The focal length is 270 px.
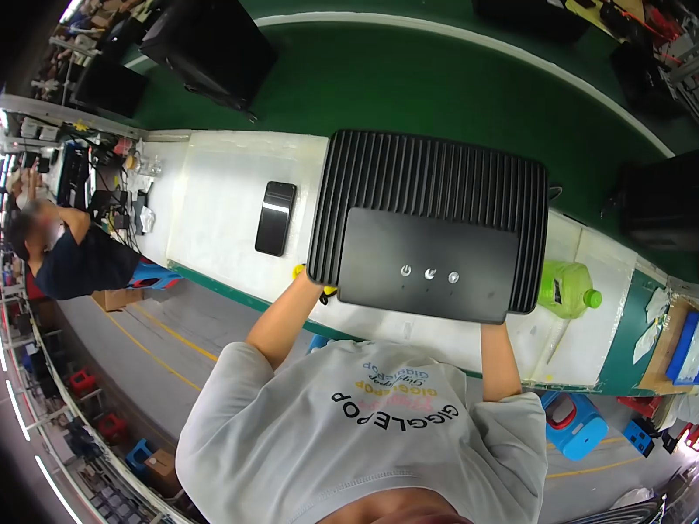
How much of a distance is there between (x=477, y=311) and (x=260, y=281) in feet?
1.715

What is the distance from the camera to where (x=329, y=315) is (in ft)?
1.960

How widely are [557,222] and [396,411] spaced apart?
20.97 inches

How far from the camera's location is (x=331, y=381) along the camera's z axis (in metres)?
0.297

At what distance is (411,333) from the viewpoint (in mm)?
561

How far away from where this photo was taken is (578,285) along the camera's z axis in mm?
348

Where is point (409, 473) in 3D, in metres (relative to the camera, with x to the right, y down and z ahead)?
(0.043, 0.168, 0.160)

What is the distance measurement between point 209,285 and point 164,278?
4.173 ft

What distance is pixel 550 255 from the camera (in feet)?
1.521

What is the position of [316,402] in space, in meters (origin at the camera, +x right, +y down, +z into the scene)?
(-0.038, 0.149, 0.257)

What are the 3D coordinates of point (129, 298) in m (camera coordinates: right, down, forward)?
(-2.081, 0.329, 1.856)

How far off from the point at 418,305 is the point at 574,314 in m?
0.394

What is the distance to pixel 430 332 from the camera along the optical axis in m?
0.566

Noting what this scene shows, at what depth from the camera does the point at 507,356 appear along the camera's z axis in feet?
1.030

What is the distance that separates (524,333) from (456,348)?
0.171 meters

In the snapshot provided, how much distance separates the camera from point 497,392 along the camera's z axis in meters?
0.320

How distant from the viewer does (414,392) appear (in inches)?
11.25

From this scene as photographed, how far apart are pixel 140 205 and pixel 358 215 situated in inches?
35.92

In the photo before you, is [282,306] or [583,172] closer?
[282,306]
